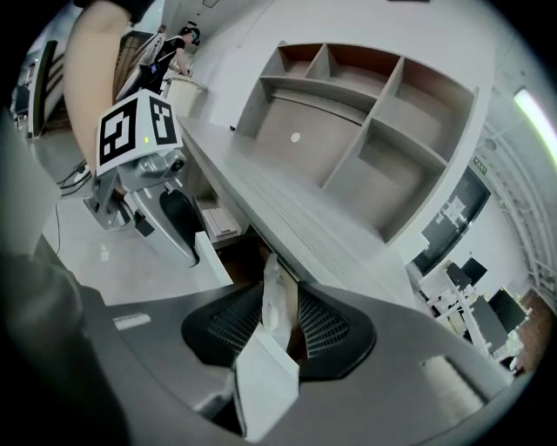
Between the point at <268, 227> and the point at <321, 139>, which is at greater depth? The point at <321, 139>.
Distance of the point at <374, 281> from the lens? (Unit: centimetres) 14.0 centimeters.
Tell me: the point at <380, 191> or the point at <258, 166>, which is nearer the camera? The point at <258, 166>.
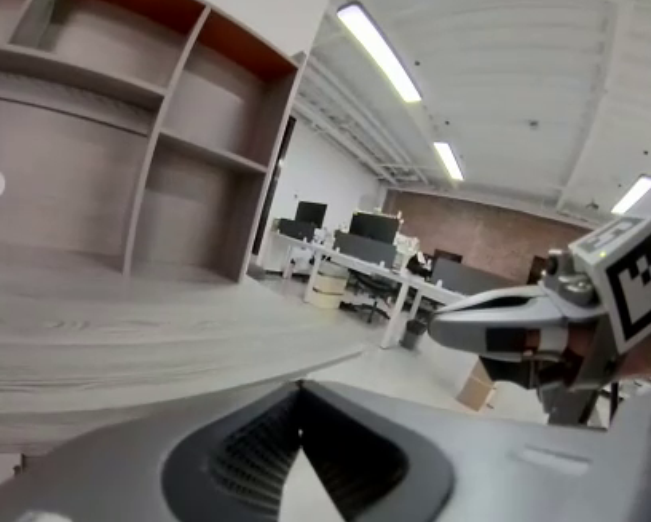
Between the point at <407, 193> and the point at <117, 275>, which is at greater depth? The point at <407, 193>.
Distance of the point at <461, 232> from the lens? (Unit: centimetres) 467.8 centimeters.
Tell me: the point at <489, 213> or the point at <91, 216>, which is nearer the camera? The point at <91, 216>.
